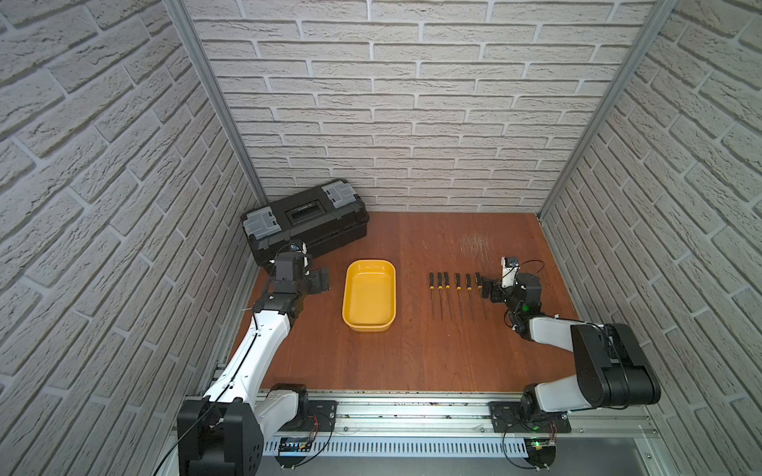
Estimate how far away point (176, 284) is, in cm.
73.4
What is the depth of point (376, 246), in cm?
112.6
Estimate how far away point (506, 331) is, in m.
0.911
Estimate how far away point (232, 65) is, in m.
0.829
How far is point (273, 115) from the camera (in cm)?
94.6
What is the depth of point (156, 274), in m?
0.669
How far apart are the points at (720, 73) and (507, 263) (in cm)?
58.4
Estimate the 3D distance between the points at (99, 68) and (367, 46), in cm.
57.8
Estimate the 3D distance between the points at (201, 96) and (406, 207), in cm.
79.2
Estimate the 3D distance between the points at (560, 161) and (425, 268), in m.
0.647
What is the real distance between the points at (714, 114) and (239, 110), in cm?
121.9
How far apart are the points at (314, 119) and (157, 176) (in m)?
0.480
